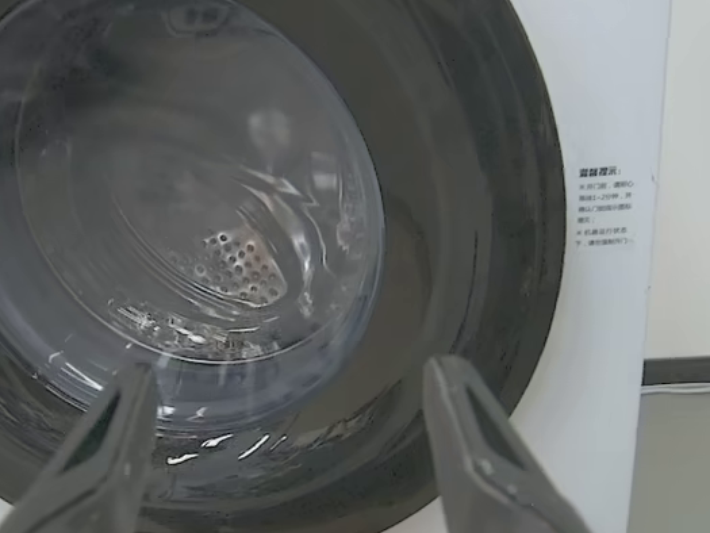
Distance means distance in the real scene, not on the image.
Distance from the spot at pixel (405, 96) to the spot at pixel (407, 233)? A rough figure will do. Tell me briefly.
~76 mm
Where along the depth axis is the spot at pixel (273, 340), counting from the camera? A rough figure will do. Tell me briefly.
465 mm from the camera.
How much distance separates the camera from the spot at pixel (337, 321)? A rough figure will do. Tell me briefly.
It's about 445 mm away.
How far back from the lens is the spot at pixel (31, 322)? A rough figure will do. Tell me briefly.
The spot at pixel (31, 322) sits about 474 mm away.
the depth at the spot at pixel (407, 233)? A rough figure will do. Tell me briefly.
388 mm from the camera.
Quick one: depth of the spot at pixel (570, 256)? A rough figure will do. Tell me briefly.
The spot at pixel (570, 256) sits about 413 mm away.
